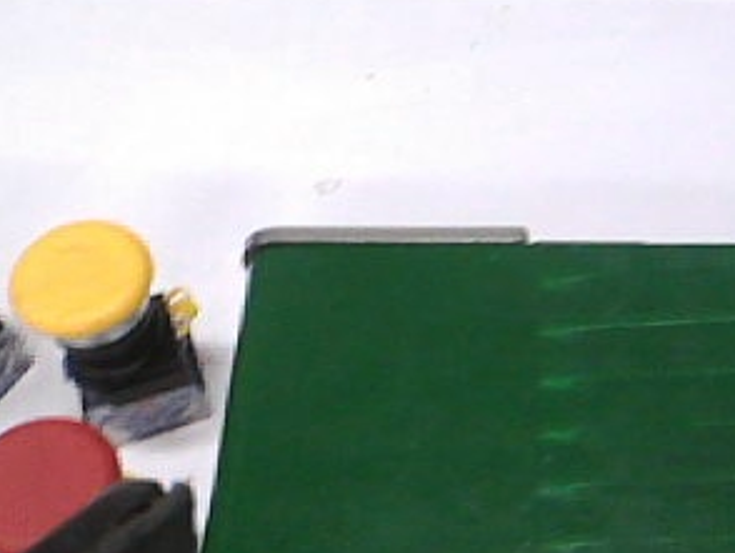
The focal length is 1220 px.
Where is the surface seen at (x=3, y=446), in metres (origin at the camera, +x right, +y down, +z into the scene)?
(-0.088, 0.042, 0.316)

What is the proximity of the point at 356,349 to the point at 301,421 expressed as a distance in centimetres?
2.4

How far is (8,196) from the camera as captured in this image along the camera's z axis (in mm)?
461

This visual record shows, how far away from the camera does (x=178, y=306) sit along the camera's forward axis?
0.380m

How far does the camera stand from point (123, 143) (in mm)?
468

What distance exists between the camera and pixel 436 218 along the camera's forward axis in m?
0.427

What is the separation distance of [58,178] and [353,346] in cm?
18.4

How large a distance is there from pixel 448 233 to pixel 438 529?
0.085m

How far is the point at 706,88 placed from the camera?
1.460 feet

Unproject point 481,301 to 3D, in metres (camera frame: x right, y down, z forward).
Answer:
(0.030, 0.007, 0.326)

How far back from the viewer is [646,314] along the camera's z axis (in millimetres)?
316

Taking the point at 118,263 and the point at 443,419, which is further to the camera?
the point at 118,263

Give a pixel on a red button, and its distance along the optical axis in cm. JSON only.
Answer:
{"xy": [38, 486], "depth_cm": 30.8}

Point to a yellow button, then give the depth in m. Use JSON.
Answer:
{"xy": [81, 284], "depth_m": 0.344}

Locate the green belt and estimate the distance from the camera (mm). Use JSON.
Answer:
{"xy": [711, 476], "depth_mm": 289}

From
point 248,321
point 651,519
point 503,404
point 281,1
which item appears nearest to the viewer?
point 651,519

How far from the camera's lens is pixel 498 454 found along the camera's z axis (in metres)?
0.301

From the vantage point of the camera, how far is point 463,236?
1.106 feet

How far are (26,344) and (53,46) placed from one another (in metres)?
0.141

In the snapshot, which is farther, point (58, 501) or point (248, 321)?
point (248, 321)
